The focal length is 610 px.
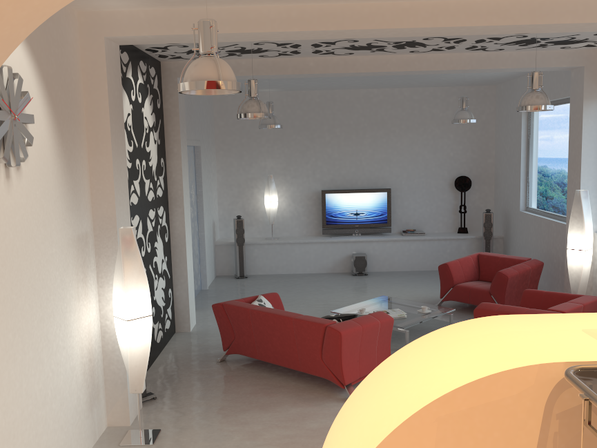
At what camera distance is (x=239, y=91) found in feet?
12.2

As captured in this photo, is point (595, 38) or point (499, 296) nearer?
point (595, 38)

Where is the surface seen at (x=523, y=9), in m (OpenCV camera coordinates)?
(1.79, -1.71, 4.88)

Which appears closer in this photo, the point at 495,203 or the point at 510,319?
the point at 510,319

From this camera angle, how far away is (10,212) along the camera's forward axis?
12.2 feet

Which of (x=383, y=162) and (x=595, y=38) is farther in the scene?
(x=383, y=162)

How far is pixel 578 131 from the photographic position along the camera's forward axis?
7.87 m

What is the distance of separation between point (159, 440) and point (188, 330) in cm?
311

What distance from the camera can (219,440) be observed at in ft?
16.5

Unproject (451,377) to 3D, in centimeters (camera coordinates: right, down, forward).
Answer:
(46, 46, 182)

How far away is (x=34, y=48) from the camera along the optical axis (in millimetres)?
4127

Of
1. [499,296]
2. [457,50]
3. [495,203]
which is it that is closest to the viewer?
[457,50]

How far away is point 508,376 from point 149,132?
600 cm

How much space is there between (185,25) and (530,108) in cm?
366

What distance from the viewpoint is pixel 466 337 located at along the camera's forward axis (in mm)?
2061

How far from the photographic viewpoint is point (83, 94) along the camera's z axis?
5005mm

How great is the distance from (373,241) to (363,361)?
5.86 m

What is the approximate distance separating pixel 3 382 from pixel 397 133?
9600mm

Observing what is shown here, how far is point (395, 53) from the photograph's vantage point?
7534mm

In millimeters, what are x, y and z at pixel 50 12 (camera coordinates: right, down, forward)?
(-842, -716, 2091)

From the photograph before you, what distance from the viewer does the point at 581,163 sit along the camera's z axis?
307 inches

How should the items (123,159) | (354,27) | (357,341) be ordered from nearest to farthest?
(354,27), (123,159), (357,341)

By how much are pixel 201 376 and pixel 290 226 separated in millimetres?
6060
